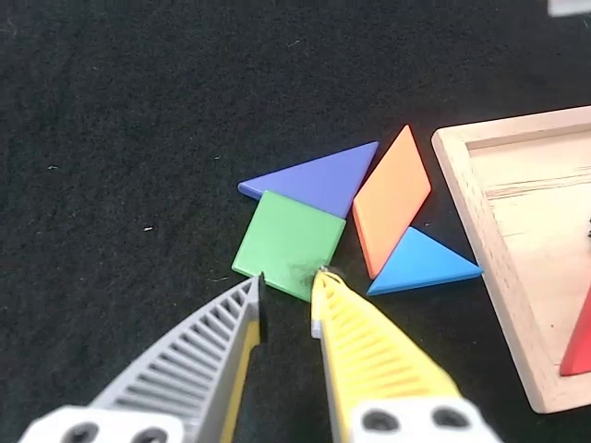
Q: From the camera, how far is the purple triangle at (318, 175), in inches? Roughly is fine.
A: About 7 in.
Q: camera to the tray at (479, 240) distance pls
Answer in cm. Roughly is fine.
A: About 17 cm.
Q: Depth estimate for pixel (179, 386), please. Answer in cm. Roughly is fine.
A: About 9 cm.
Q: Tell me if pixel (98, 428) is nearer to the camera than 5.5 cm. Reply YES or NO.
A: NO.
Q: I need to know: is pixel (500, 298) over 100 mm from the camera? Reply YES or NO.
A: YES.
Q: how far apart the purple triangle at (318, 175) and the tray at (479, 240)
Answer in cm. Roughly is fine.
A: About 7 cm.
